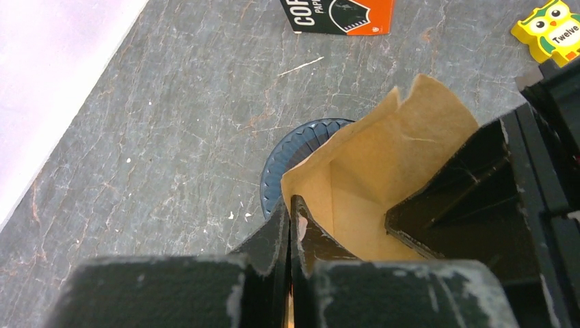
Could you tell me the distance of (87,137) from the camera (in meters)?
0.50

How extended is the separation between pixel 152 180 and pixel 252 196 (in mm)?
169

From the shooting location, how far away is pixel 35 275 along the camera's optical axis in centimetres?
48.9

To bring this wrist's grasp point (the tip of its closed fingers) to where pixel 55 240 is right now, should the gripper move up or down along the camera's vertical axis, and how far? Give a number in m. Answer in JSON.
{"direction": "down", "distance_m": 0.107}

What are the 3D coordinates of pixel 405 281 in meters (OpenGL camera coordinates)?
(0.012, -0.013, -0.032)

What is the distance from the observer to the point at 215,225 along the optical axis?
417mm

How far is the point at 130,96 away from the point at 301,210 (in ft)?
1.57

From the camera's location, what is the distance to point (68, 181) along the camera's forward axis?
19.62 inches

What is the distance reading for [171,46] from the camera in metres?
0.48

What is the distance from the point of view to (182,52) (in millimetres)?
472

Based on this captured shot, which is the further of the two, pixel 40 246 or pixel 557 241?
pixel 40 246

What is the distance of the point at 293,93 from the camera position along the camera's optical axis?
1.355 ft

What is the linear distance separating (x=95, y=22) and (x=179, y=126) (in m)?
0.23

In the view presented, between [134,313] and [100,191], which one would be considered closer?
[134,313]

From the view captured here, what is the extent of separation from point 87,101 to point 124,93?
0.261 feet

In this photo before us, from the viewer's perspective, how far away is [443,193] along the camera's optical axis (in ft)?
0.46

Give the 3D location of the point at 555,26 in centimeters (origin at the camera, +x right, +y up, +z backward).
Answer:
(28.8, 15.3, -32.4)

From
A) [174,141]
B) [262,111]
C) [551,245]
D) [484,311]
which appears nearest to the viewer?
[484,311]

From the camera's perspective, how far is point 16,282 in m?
0.50

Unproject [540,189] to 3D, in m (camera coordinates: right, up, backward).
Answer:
(0.066, -0.007, -0.079)

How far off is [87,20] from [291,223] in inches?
21.99

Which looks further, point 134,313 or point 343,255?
point 343,255

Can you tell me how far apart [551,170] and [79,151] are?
607 mm

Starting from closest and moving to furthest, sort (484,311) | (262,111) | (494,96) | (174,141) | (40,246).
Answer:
(484,311), (494,96), (262,111), (174,141), (40,246)

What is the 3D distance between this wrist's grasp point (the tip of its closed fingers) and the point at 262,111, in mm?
292

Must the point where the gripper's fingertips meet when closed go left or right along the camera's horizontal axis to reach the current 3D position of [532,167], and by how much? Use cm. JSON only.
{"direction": "right", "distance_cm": 7.1}

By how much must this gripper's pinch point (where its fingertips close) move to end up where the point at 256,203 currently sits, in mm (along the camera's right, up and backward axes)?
(-51, -35, -257)
